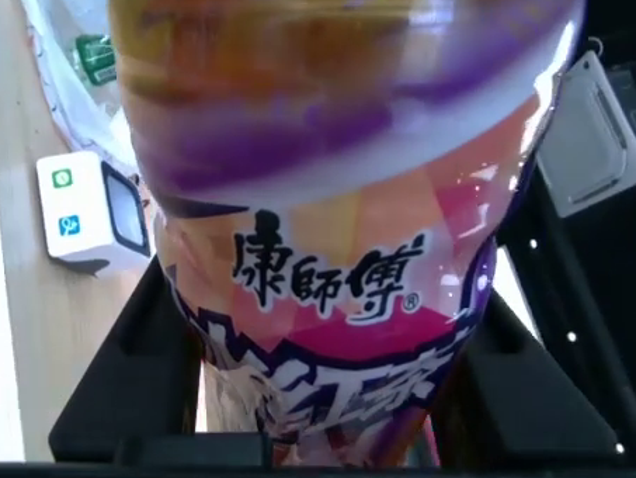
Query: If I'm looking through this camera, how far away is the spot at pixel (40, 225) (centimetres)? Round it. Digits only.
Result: 37
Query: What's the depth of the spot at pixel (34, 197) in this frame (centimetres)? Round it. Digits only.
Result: 38
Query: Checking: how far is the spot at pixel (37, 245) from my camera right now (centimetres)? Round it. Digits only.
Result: 36
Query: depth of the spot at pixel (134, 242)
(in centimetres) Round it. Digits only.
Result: 40
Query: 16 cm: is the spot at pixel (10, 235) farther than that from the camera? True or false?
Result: True.
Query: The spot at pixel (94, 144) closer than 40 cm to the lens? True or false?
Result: False.
